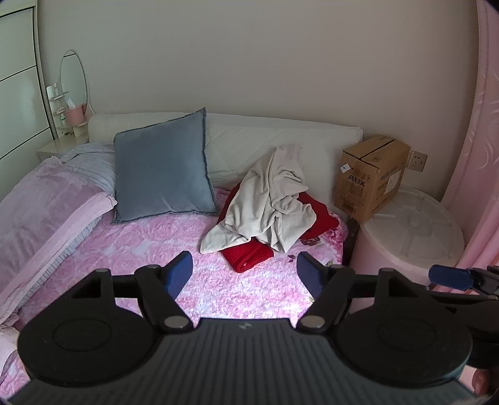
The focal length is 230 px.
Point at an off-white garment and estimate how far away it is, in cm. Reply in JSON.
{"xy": [265, 210], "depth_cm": 68.3}
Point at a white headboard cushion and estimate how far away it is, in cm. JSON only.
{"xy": [238, 141], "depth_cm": 85.1}
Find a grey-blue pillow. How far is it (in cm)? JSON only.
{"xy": [162, 173], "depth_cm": 80.2}
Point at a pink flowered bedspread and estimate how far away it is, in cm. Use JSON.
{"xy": [271, 290], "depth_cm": 57.5}
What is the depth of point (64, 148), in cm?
139.7
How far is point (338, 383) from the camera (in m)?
0.036
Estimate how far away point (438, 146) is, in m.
0.723
